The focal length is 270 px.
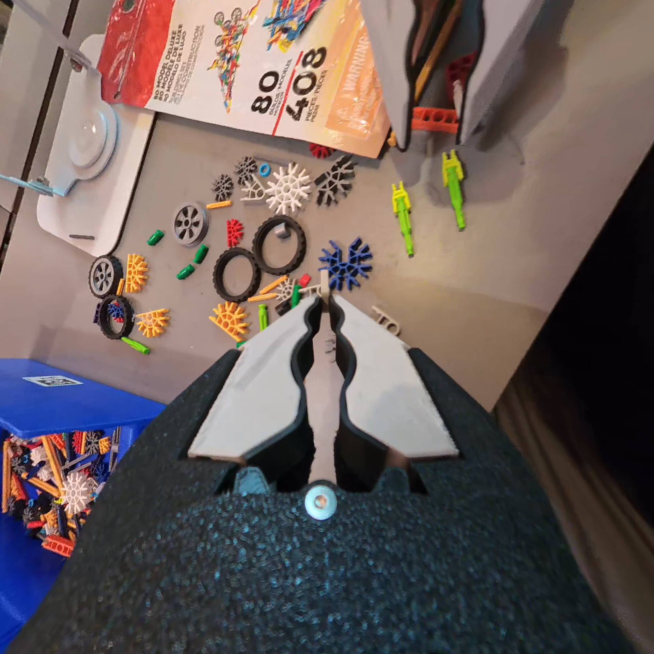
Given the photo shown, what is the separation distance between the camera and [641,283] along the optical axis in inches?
5.50

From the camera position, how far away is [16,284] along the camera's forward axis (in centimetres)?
36.1

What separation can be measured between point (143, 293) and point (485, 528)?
0.310m

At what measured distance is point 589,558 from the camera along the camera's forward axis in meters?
0.201

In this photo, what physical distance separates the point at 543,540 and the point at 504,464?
14 mm

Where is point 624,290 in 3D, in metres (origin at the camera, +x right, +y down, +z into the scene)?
(0.159, -0.019, 0.147)

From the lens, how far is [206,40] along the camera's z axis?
239 mm

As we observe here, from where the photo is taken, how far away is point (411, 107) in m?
0.135

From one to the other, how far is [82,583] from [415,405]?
0.074 metres

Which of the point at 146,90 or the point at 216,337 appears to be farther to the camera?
the point at 146,90

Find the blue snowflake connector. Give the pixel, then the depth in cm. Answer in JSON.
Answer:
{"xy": [345, 266], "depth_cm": 18.5}

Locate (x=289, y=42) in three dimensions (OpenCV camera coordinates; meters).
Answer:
(-0.027, -0.209, 0.202)

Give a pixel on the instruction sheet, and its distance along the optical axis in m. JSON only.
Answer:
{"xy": [247, 63], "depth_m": 0.221}

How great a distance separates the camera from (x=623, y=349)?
15.1 cm

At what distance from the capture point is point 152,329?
10.00 inches

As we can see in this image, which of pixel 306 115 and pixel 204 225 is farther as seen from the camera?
pixel 204 225

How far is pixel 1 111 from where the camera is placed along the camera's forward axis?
1.292 feet

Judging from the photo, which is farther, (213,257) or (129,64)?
(129,64)

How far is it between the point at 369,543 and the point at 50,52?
0.607 metres
